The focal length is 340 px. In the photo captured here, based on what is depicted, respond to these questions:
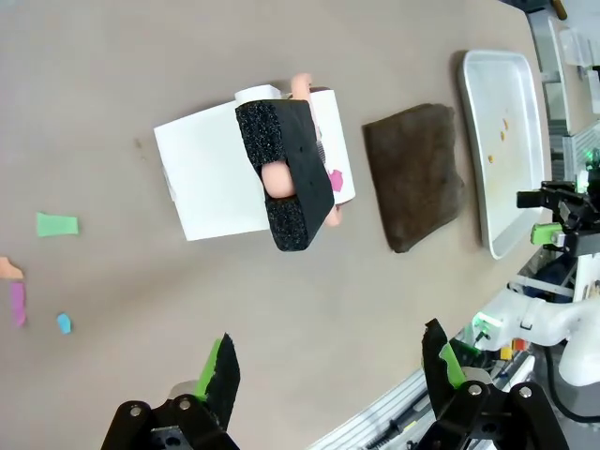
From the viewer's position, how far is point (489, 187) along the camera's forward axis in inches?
21.02

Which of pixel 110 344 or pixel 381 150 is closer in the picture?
pixel 110 344

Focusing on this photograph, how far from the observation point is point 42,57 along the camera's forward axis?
0.653ft

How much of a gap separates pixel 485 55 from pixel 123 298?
615mm

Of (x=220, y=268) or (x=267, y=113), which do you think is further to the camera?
(x=220, y=268)

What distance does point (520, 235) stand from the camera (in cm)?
58.5

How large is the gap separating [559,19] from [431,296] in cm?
357.3

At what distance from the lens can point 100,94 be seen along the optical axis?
0.767 feet

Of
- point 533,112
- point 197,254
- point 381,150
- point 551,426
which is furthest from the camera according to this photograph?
point 533,112

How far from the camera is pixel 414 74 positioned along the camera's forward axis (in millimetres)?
406

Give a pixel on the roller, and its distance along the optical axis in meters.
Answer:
[286,173], 0.170 meters

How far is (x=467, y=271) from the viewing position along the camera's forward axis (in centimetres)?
53.3

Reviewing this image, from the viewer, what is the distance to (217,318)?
0.318m

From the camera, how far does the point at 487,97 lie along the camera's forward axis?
504 mm

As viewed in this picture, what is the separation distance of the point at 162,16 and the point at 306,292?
0.315 m

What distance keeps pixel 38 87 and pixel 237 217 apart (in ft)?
0.682

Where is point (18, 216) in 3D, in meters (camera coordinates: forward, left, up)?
(0.212, 0.232, 0.012)

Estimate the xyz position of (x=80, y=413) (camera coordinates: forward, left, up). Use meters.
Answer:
(0.253, 0.219, -0.183)
